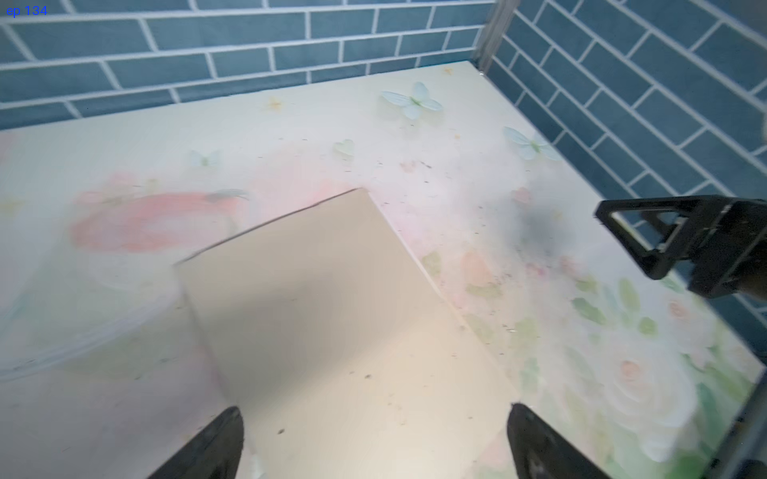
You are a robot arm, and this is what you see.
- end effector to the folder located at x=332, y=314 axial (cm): 17.6
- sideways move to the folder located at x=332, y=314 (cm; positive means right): -4.3
